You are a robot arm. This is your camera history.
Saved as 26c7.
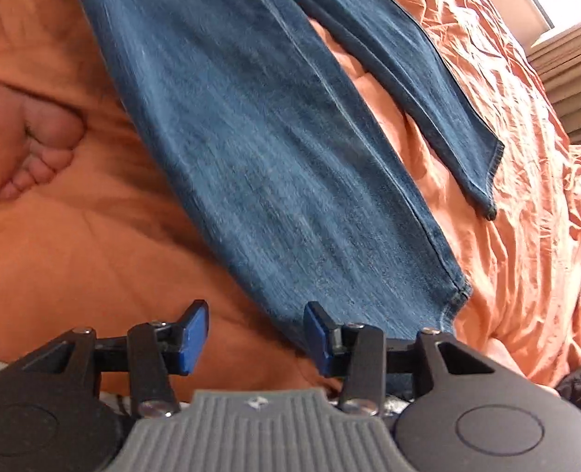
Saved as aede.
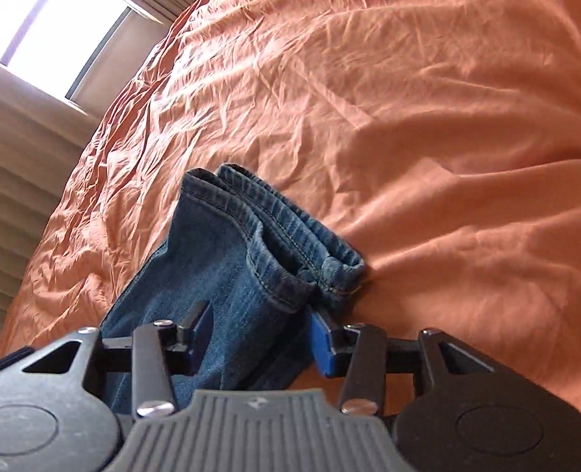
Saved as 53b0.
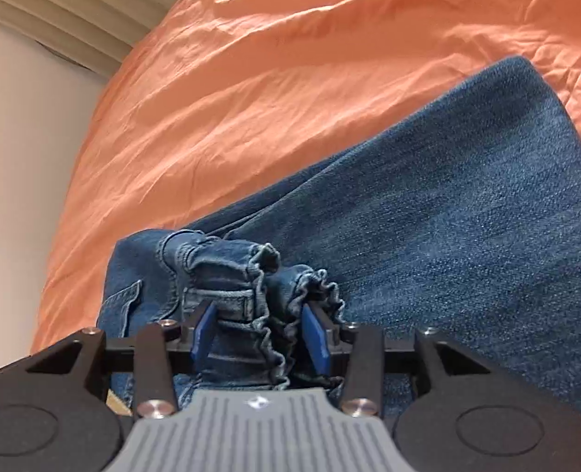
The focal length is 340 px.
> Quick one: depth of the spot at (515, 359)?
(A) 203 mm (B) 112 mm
(B) 112 mm
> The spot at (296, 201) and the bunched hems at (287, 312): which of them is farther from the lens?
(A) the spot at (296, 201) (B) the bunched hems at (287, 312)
(A) the spot at (296, 201)
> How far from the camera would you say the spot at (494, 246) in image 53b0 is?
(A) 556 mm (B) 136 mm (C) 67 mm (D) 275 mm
(B) 136 mm
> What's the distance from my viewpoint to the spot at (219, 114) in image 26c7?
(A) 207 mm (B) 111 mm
(A) 207 mm
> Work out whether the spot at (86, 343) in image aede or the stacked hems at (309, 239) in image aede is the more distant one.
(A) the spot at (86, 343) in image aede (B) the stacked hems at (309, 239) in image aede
(B) the stacked hems at (309, 239) in image aede
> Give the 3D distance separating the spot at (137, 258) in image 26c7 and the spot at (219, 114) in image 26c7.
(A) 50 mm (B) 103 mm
(B) 103 mm
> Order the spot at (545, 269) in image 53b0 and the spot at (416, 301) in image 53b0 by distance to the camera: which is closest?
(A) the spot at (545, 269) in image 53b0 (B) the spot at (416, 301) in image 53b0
(A) the spot at (545, 269) in image 53b0
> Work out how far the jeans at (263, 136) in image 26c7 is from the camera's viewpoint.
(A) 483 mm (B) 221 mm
(B) 221 mm
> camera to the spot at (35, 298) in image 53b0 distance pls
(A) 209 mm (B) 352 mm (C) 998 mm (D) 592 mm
(C) 998 mm
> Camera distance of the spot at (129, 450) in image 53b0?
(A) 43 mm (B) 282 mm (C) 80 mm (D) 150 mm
(A) 43 mm
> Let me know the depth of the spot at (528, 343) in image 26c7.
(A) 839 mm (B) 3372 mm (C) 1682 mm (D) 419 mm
(D) 419 mm
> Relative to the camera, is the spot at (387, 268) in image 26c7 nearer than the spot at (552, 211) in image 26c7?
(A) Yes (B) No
(A) Yes
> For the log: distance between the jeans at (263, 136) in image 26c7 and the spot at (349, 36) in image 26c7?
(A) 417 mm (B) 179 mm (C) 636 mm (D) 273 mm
(B) 179 mm
